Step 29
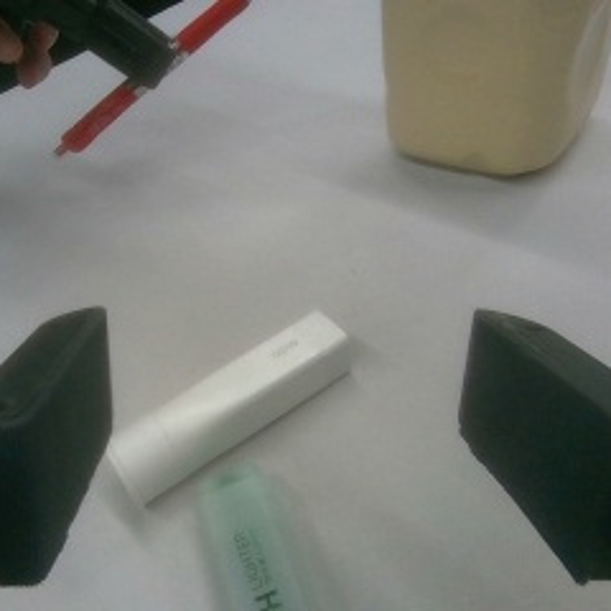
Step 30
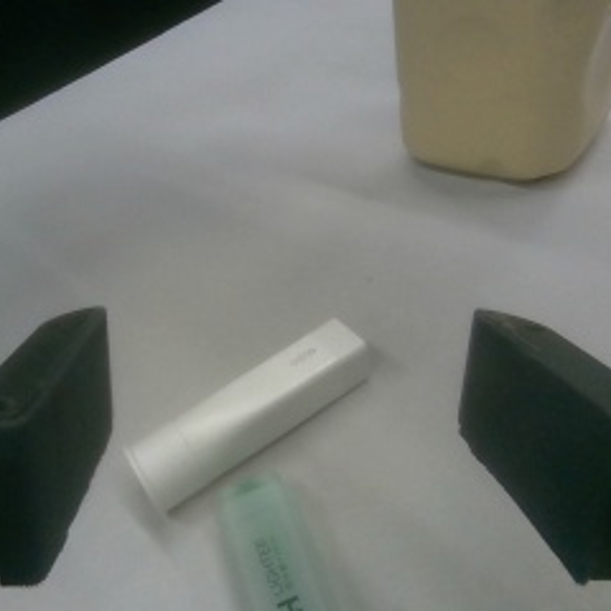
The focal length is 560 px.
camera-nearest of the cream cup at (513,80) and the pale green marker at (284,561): the pale green marker
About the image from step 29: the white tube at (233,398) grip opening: 24 millimetres
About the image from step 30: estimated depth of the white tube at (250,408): 182 millimetres
